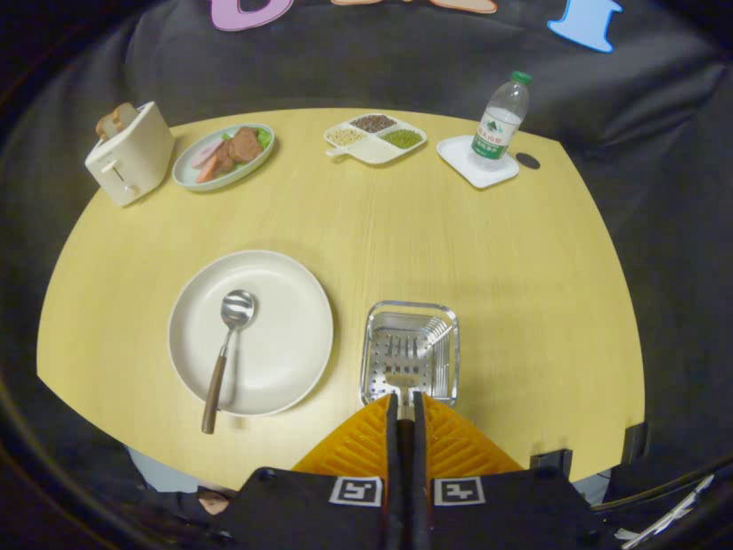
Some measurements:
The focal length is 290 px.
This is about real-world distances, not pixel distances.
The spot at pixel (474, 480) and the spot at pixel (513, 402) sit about 27.2 cm from each other.
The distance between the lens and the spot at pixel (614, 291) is 34.1 cm.
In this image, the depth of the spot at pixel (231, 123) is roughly 61.4 cm.
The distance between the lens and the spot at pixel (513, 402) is 27.1 cm.
